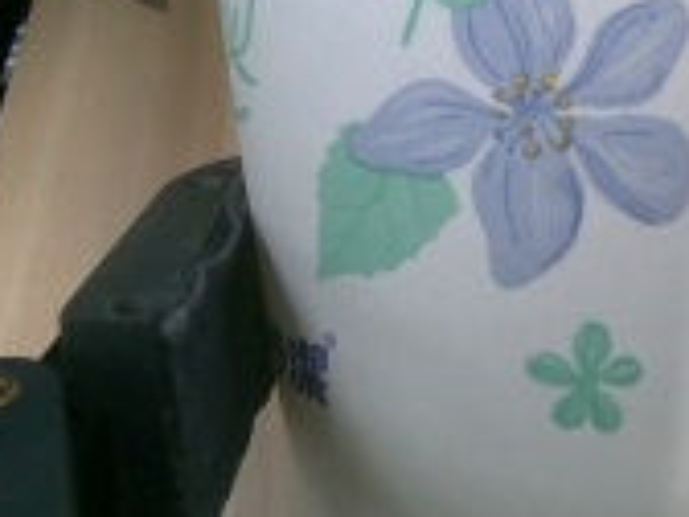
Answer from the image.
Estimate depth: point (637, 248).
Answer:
It's roughly 6.3 cm from the lens.
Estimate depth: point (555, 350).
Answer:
It's roughly 6.7 cm from the lens.
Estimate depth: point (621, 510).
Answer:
It's roughly 7.2 cm from the lens.
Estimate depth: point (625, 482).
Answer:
It's roughly 7.1 cm from the lens.
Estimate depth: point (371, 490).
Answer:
It's roughly 8.0 cm from the lens.
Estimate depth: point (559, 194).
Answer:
It's roughly 6.2 cm from the lens.
